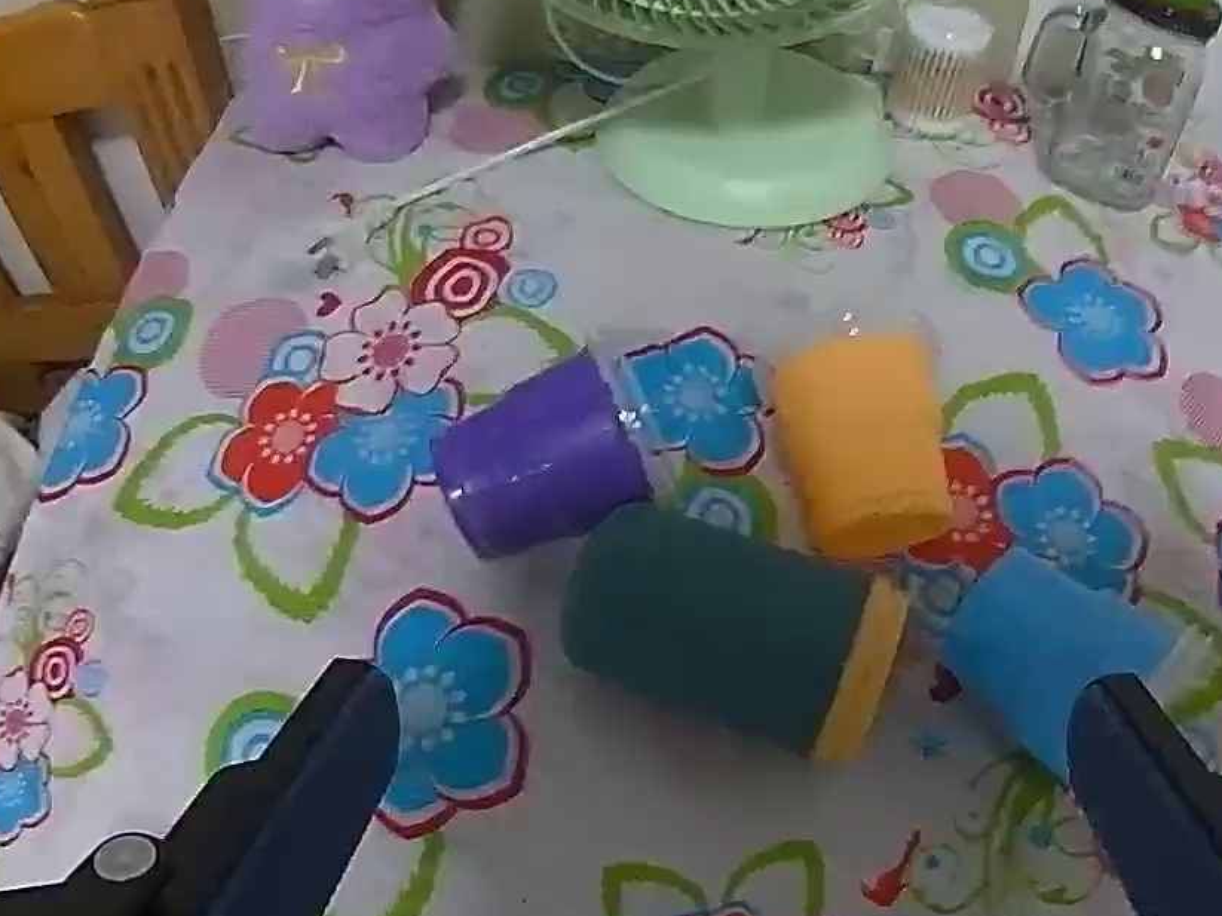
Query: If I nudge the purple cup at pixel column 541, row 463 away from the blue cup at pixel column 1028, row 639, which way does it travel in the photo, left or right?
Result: left
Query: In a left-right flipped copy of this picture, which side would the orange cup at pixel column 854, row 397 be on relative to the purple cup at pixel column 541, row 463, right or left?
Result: left
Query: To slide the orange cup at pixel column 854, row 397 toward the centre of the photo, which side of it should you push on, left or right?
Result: right
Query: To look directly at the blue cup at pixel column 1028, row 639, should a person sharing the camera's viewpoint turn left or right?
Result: right
